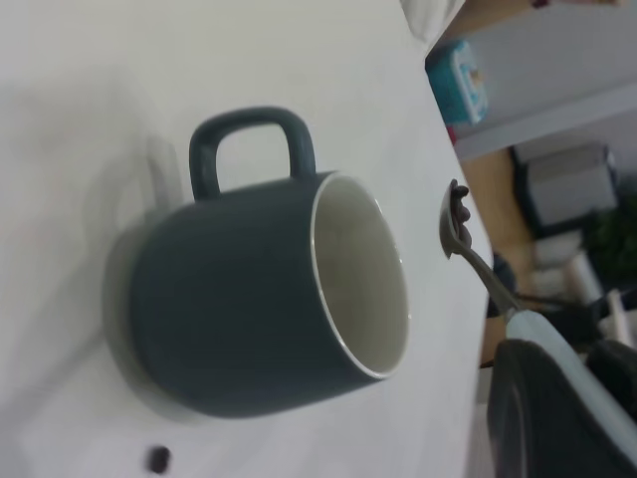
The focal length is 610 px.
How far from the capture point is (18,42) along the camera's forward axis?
0.241 m

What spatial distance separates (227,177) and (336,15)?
27.7cm

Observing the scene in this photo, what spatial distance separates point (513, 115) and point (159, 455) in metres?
1.528

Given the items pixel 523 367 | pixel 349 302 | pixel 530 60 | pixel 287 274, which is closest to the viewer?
pixel 523 367

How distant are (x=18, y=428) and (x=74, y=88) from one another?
13.9 cm

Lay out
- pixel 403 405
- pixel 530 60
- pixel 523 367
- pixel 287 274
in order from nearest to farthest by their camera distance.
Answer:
pixel 523 367, pixel 287 274, pixel 403 405, pixel 530 60

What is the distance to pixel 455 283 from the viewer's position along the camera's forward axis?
674 mm

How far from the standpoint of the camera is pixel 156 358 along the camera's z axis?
0.250m

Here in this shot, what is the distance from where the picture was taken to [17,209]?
0.222 meters

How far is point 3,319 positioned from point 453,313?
49.9 cm

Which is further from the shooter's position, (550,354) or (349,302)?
(349,302)

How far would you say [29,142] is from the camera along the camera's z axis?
9.20 inches

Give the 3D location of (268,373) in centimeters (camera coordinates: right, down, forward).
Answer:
(-2.1, 4.8, 22.9)

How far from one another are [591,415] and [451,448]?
46.7 cm

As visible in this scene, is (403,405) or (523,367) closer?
(523,367)

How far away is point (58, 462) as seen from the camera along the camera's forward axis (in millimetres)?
212

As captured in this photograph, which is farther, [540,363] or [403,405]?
[403,405]

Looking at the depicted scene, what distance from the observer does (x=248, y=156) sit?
0.365 metres

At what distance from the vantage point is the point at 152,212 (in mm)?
282

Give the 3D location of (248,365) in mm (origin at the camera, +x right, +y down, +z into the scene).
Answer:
(-29, 45, 231)

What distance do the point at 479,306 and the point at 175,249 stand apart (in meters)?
0.561

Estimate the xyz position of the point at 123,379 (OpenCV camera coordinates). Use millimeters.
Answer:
(-80, 53, 244)

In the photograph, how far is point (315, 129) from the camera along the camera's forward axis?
1.489ft
